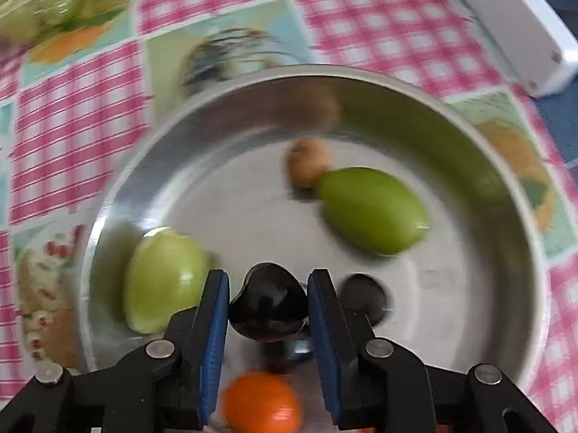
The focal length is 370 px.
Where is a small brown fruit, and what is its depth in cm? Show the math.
Pixel: (309, 160)
Opposite edges: (308, 138), (308, 189)
Size in pixels = 189 − 138 = 51 px
Physical size ≈ 2.6 cm
Distance = focal length × physical size / size in pixels = 370 × 2.6 / 51 = 18.9 cm
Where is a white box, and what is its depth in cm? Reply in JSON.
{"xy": [524, 35], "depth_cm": 19.0}
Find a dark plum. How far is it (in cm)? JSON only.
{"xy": [269, 305], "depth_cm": 12.0}
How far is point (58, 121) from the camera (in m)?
0.244
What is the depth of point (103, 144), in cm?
23.1
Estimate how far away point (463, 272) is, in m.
0.171
